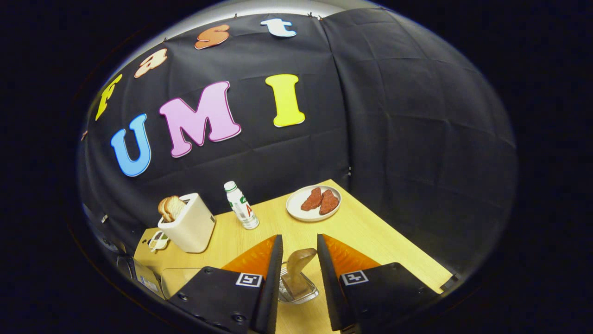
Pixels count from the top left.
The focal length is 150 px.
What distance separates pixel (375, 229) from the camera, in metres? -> Close to 0.348 metres.
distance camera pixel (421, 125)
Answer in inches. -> Its depth is about 18.9 inches.
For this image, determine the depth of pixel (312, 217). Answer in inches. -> About 18.8 inches from the camera.
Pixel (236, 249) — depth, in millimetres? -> It's about 386 millimetres away.
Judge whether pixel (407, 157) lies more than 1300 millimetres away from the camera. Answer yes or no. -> no
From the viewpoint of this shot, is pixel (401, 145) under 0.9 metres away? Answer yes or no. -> yes
